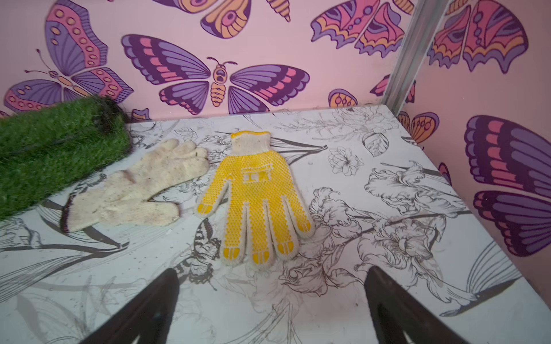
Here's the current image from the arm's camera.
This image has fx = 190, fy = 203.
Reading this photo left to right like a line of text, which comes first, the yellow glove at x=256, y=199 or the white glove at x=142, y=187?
The white glove

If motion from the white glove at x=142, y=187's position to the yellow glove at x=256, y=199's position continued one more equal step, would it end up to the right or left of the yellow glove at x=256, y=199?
Right

